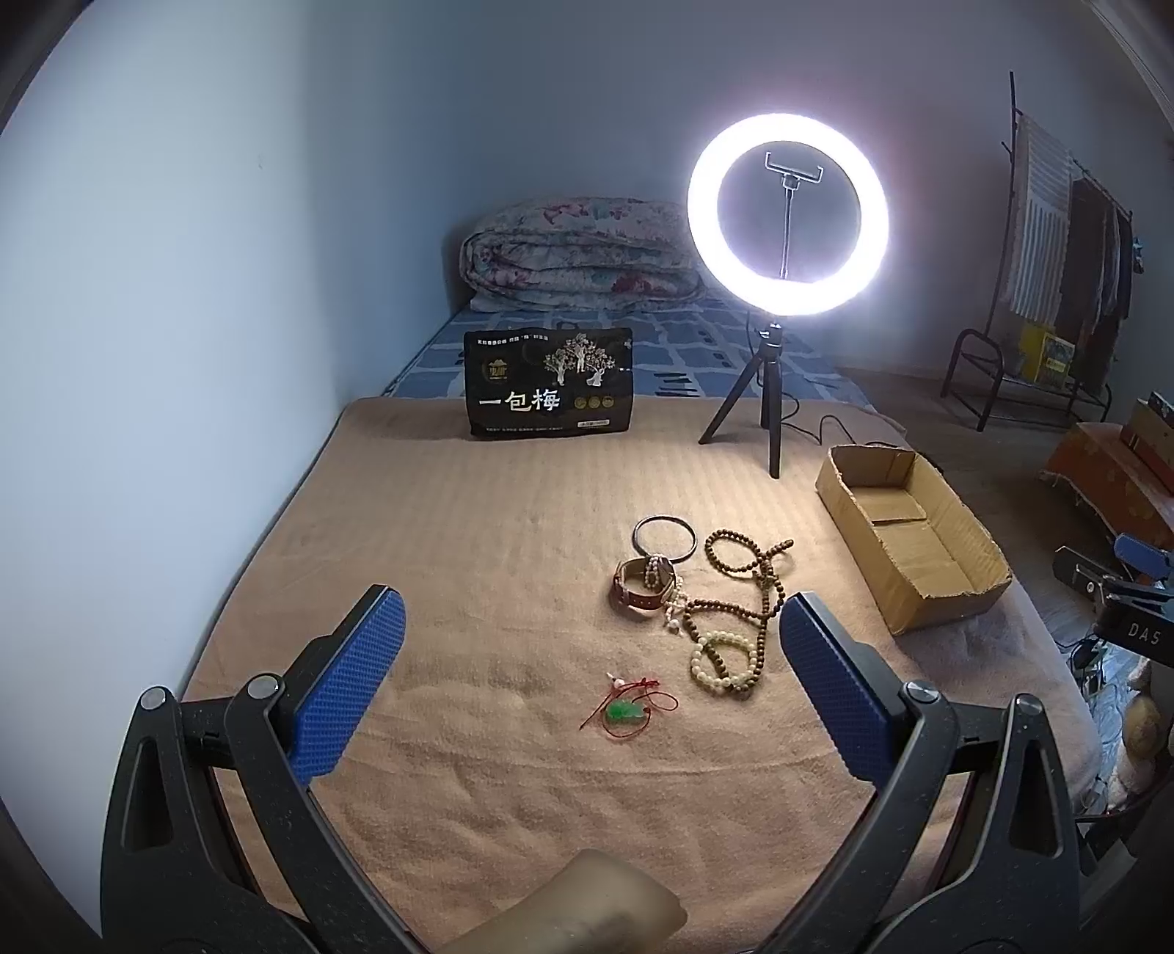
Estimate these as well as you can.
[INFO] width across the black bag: 15.0 cm
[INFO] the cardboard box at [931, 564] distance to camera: 41.3 cm
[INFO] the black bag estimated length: 23.3 cm
